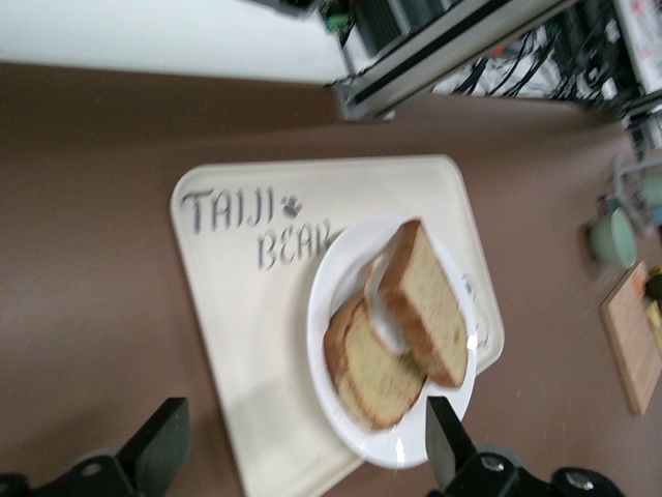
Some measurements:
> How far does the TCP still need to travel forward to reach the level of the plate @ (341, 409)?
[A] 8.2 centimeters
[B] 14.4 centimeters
B
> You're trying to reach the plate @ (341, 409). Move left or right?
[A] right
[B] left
A
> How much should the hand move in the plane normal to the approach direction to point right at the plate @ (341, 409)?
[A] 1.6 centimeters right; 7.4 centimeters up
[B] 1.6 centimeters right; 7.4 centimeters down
B
